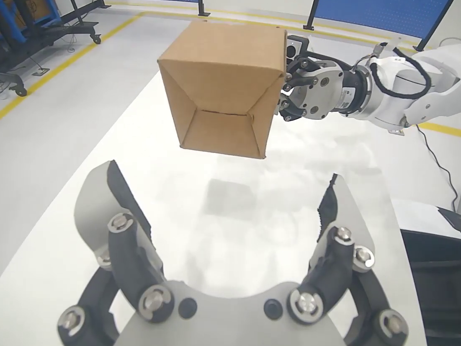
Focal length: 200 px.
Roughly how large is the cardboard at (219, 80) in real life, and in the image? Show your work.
True span ≈ 10.4 cm
Endpoints: (213, 152), (225, 24)
Span in pixels = sqrt((225 - 213)^2 + (152 - 24)^2) = 129 px
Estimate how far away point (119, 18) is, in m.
2.487
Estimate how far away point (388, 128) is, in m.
0.311
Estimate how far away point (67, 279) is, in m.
0.253
